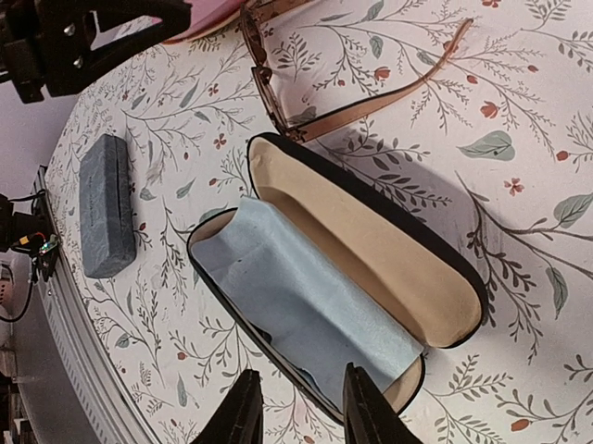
Moving straight along its axis, the tool tip reaches the level of the case seen at <422, 282> after 41 millimetres.
In the wrist camera image, the vertical offset of the case seen at <422, 282> from the gripper's pointing line is 9 millimetres up.
The axial distance from the jaws to the pale blue cloth seen at <324, 324> is 62 millimetres.
Relative to the end effector, the pale blue cloth seen at <324, 324> falls on the right.
I need to move sideways to line up with the case seen at <422, 282>, and the move is 52 millimetres to the right.
